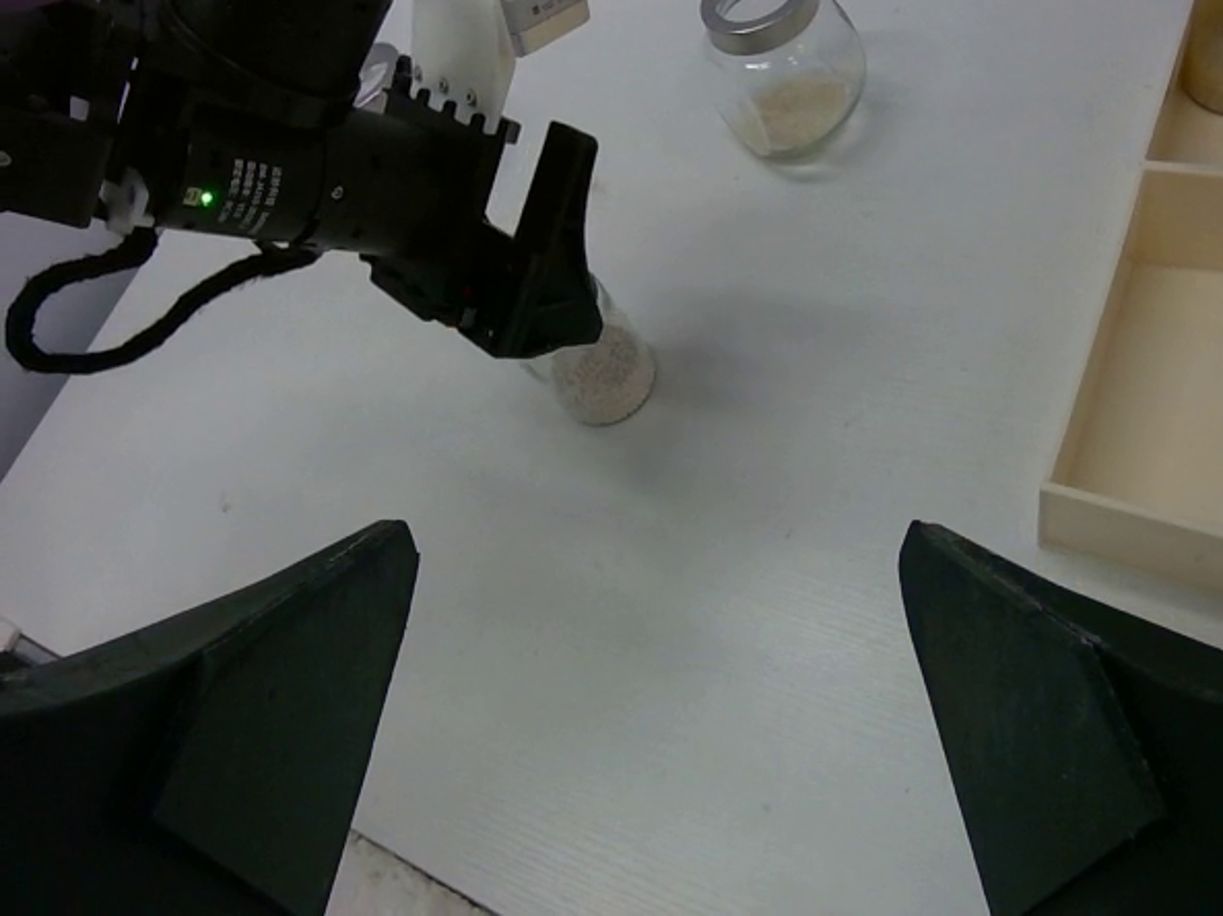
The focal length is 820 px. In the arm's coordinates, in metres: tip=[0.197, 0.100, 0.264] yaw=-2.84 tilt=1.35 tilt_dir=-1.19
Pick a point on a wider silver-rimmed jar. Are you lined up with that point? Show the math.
Wider silver-rimmed jar: pixel (788, 54)
Going straight down, the gripper lands at: (869, 714)
Gap right in the image: about 0.008 m, ignoring height (the point only appears left of the landing spot because of the viewpoint)
Gap up in the image: about 0.350 m
Image right, in the arm's axes = (cos(yaw), sin(yaw)) = (cos(-2.84), sin(-2.84)) = (-0.955, -0.297)
Image up, in the arm's axes = (-sin(yaw), cos(yaw)) = (0.297, -0.955)
Move = gap right * image right + gap up * image up = 0.008 * (-0.955, -0.297) + 0.350 * (0.297, -0.955) = (0.096, -0.337) m
Goal = tip + move = (0.197, 0.100) + (0.096, -0.337) = (0.293, -0.237) m
Length of the move = sqrt(0.096^2 + (-0.337)^2) = 0.350 m
Lined up (within 0.02 m)? 0.350 >= 0.02, so no
